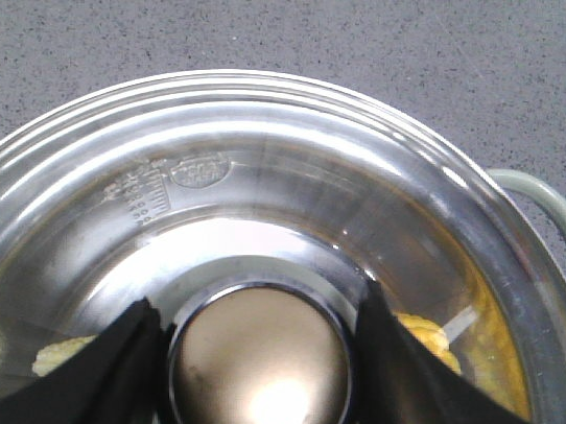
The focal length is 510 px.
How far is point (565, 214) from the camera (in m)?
0.224
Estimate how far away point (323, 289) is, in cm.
12.5
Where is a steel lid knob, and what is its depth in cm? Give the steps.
Position in the image: (257, 377)
Edges: (169, 381), (351, 381)
Size in the image = 351 − 169 = 182 px
Actual size ≈ 3.8 cm
Depth = focal length × actual size / size in the image = 510 × 3.8 / 182 = 10.6 cm
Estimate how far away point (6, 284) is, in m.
0.184
